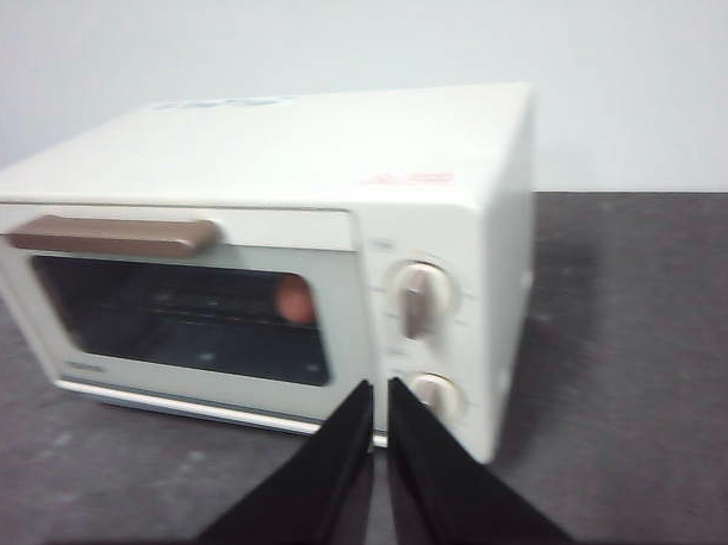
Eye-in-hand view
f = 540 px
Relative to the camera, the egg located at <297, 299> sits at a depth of 351 mm.
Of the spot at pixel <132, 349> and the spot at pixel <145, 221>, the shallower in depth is the spot at pixel <145, 221>.
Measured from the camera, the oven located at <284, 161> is 317 mm away.
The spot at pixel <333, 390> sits 344 mm from the camera.
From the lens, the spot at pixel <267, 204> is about 276 mm away.
